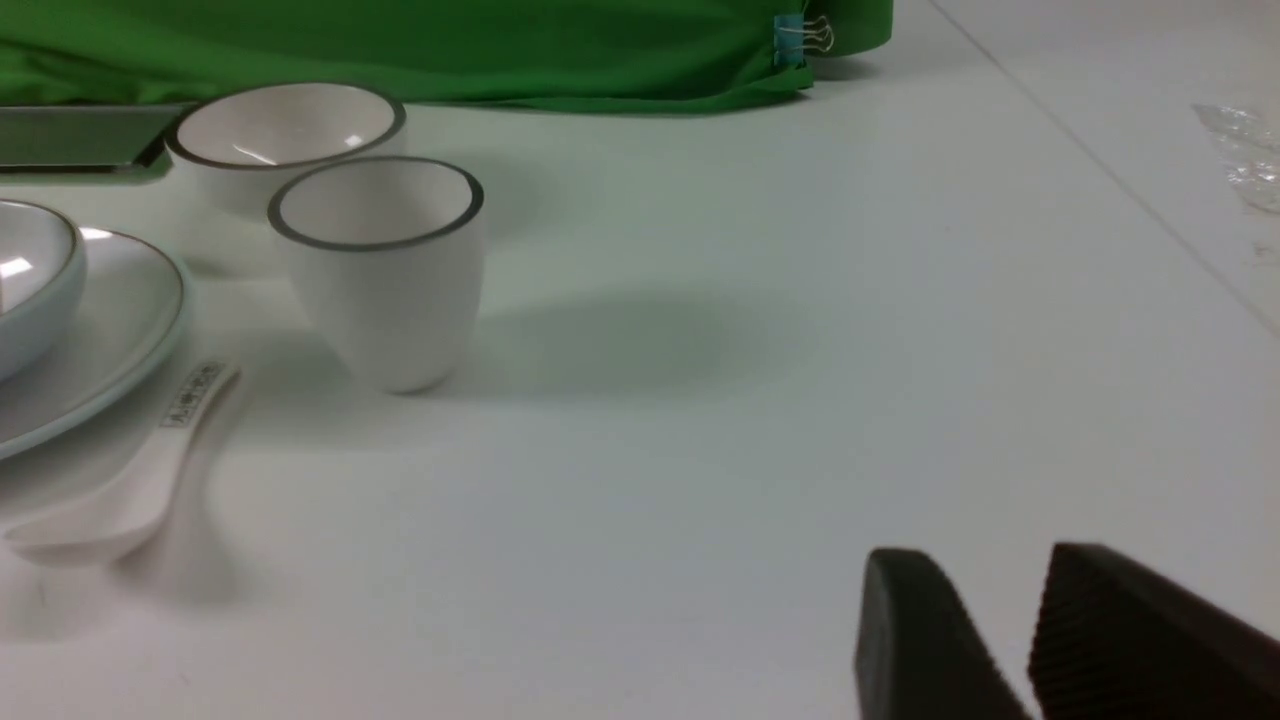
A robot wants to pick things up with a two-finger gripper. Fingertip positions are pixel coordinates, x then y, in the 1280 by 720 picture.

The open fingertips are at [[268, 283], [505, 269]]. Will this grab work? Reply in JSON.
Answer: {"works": true}

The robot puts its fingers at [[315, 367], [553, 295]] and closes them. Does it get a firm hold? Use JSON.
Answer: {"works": false, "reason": "slips"}

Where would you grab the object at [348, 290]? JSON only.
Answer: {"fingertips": [[268, 282], [502, 251]]}

